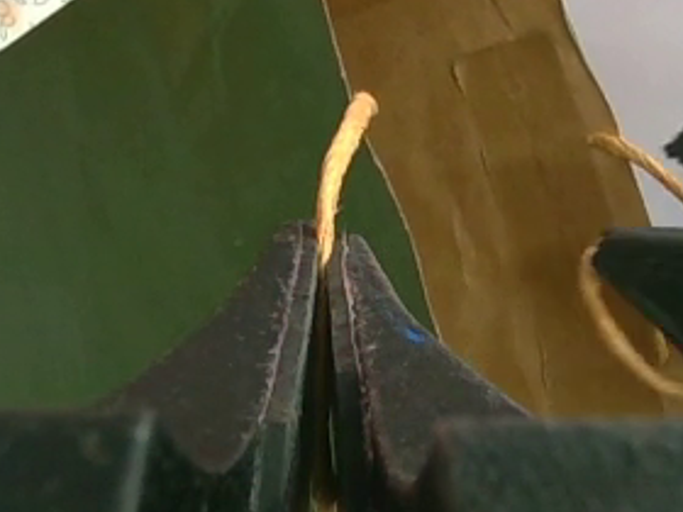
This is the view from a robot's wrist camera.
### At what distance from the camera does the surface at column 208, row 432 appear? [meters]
0.074 meters.

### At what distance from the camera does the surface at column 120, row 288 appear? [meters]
0.269 meters.

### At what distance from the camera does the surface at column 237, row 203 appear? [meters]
0.232 meters.

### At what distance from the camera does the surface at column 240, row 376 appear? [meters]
0.090 meters.

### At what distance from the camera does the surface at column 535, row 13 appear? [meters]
0.291 meters.

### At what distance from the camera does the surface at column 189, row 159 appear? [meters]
0.239 meters.

